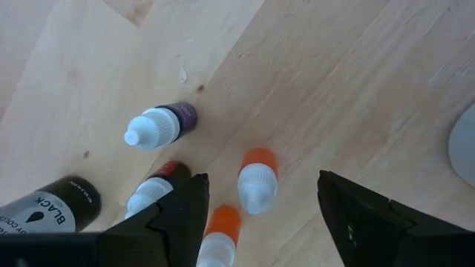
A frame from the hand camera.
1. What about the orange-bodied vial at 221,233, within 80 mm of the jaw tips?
Yes.
